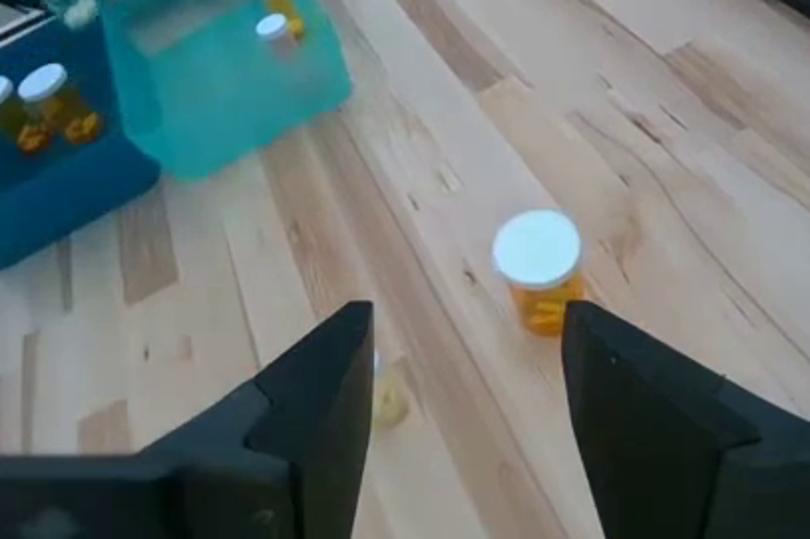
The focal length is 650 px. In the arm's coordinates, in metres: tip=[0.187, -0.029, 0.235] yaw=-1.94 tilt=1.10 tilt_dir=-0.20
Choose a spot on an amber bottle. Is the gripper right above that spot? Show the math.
Amber bottle: pixel (536, 263)
Spot straight below the gripper: below the picture
Error right in the picture: about 0.000 m
Error up in the picture: about 0.144 m
Picture right, in the arm's axes = (cos(yaw), sin(yaw)) = (cos(-1.94), sin(-1.94)) = (-0.361, -0.933)
Picture up, in the arm's axes = (-sin(yaw), cos(yaw)) = (0.933, -0.361)
Move = error right * picture right + error up * picture up = 0.000 * (-0.361, -0.933) + 0.144 * (0.933, -0.361) = (0.134, -0.052) m
Goal = tip + move = (0.187, -0.029) + (0.134, -0.052) = (0.321, -0.081) m
Length of the move = sqrt(0.134^2 + (-0.052)^2) = 0.144 m
Lined up (within 0.02 m)? 0.144 >= 0.02, so no
